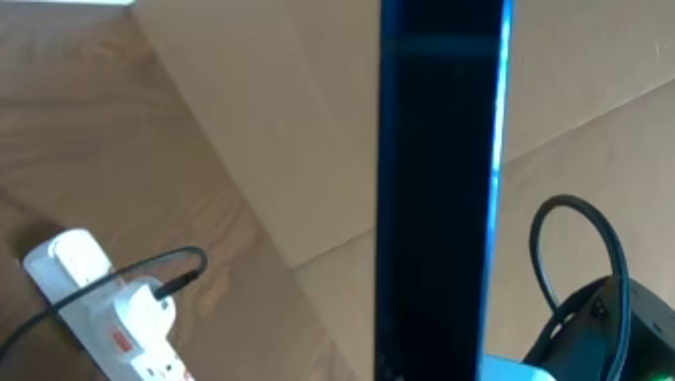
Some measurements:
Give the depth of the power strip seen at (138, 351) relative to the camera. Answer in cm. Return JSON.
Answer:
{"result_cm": 50.4}
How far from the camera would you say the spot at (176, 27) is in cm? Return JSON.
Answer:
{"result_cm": 90.8}
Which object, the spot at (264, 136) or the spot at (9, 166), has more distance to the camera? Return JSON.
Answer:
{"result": "spot at (264, 136)"}
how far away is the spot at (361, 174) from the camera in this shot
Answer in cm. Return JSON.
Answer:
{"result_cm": 92.0}
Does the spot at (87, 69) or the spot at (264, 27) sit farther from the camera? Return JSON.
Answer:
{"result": "spot at (264, 27)"}
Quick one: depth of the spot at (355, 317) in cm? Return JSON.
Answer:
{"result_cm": 99.5}
